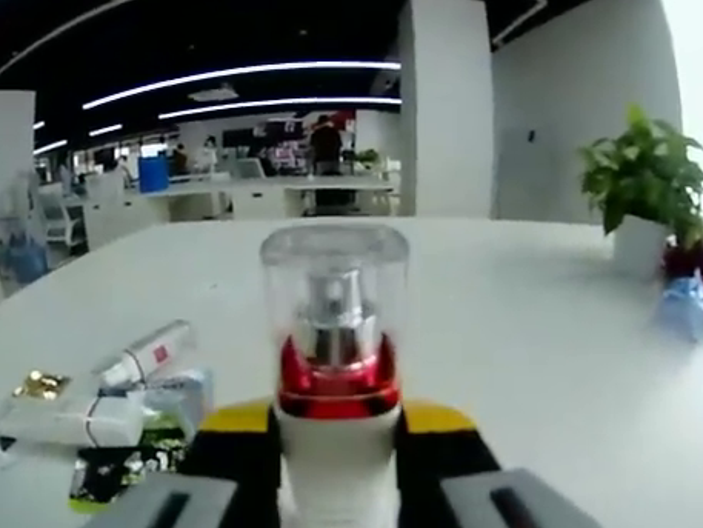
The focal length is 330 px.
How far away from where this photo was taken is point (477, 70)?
220.6 cm

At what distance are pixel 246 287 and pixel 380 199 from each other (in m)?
3.194

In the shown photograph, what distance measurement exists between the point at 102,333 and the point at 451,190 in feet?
8.679

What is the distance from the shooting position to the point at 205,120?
5000 millimetres

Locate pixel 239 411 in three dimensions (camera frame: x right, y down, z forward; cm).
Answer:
(-3.6, 4.9, 9.3)

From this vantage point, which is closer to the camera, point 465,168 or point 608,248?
point 608,248

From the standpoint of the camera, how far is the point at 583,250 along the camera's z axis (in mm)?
692

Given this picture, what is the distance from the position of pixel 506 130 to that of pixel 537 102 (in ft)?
1.927

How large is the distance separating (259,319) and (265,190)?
2.016 m

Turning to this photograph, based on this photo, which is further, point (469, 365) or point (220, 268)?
point (220, 268)

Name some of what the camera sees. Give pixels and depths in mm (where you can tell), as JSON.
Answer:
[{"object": "long white tube", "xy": [65, 419]}, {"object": "round white table", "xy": [542, 353], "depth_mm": 298}, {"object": "dark green-and-black leaflet", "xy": [111, 474], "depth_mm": 138}, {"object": "small gold-wrapped packet", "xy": [40, 385]}]

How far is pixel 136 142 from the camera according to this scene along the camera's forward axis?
4617 mm

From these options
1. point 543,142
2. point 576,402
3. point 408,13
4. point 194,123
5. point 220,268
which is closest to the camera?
point 576,402

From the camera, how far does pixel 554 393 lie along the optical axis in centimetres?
23.5

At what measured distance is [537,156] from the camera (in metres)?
2.499

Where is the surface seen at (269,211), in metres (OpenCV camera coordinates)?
(-0.595, -0.383, 2.285)

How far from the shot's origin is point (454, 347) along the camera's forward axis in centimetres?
32.4

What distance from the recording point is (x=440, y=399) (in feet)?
0.813
